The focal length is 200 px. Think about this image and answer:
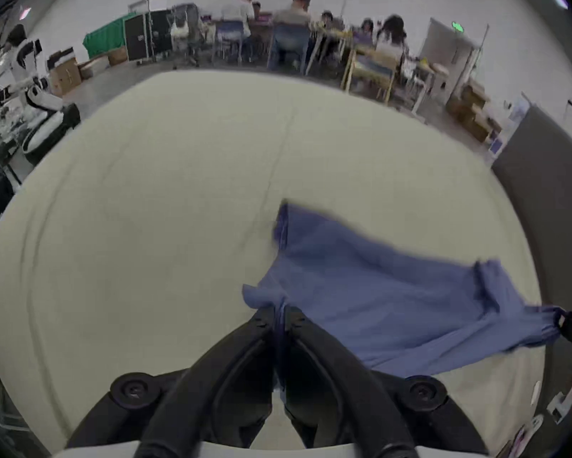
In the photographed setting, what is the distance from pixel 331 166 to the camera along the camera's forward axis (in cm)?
41.8

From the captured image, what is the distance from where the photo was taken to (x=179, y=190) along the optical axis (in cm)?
33.0

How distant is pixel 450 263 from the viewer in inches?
12.58

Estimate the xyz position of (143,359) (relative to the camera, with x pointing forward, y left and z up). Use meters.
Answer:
(0.180, 0.177, -0.168)

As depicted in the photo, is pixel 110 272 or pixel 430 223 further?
pixel 430 223

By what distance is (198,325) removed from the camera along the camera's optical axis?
22.1cm

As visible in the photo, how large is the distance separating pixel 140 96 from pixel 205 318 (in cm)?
90.8

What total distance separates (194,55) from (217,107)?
11.671 ft

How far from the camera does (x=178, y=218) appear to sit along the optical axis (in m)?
0.299

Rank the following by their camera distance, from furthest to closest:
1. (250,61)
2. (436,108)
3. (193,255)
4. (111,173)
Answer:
1. (436,108)
2. (250,61)
3. (111,173)
4. (193,255)

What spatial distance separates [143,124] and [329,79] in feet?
10.126

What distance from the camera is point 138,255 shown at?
0.832 feet

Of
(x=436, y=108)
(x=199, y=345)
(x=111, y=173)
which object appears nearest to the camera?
(x=199, y=345)

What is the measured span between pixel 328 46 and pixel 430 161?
3.632 meters

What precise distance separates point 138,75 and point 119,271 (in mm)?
4266

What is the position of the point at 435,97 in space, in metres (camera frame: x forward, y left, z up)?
(4.066, -4.482, 3.813)

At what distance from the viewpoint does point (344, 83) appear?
2115mm

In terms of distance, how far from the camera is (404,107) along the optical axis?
2.466 metres

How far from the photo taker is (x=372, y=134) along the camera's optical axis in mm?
544

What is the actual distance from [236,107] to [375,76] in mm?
2219

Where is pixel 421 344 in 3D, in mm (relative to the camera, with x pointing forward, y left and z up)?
(187, -166, -142)

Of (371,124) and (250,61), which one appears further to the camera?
(250,61)

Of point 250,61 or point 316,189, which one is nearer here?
point 316,189
